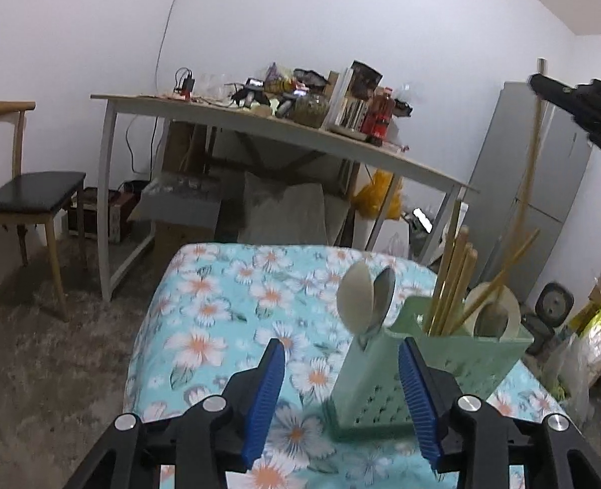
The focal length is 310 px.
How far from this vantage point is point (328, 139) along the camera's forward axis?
0.794 m

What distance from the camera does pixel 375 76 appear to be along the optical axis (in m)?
1.567

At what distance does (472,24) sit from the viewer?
166.5 centimetres

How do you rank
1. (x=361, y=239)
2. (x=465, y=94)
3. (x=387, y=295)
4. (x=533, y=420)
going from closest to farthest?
1. (x=387, y=295)
2. (x=533, y=420)
3. (x=361, y=239)
4. (x=465, y=94)

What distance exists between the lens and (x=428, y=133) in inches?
81.29

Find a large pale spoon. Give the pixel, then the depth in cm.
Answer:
(511, 309), 22.7 cm

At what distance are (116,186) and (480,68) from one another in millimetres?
2773

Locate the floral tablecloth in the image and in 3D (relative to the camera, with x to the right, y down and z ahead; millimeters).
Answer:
[220, 302], at (-109, 76, 402)

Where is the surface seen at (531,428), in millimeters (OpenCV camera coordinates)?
(62, 50, 55)

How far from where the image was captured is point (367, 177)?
1.971 m

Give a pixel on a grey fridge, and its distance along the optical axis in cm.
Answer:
(507, 151), 178.4 cm

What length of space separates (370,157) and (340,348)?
1.970 ft

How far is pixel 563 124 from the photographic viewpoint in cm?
137.2

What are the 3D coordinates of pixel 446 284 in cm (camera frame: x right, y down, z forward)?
(10.2, 2.7, 19.8)

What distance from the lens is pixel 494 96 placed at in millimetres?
1913

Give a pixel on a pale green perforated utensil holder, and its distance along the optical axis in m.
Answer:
(370, 393), 0.230 m

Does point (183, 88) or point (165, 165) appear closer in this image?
point (183, 88)

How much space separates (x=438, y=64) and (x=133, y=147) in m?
2.193

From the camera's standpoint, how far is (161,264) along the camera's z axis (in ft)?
3.566

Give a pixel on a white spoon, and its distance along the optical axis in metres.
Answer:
[355,297], 0.218 metres

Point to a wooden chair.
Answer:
(23, 191)

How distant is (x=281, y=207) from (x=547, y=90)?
120.1 centimetres

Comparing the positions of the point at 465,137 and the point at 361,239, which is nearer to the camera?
the point at 361,239
